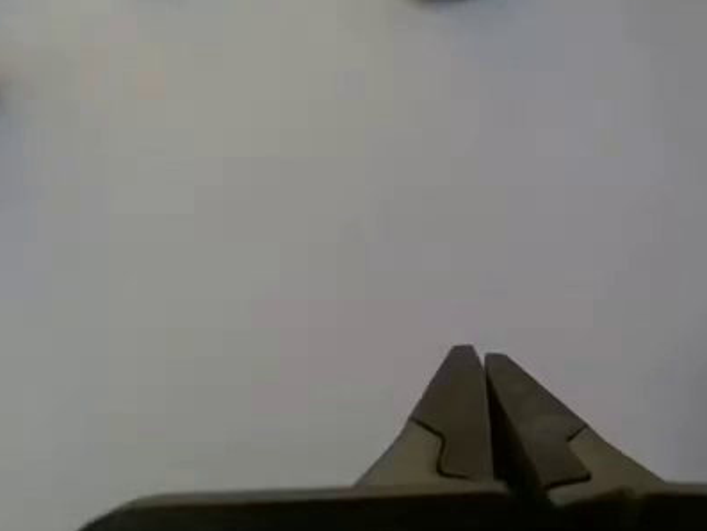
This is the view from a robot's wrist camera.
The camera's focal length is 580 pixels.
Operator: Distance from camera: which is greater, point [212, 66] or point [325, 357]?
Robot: Point [212, 66].
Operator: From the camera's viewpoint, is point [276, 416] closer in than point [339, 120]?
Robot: Yes.
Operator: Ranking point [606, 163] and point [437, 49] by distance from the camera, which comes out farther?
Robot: Point [437, 49].
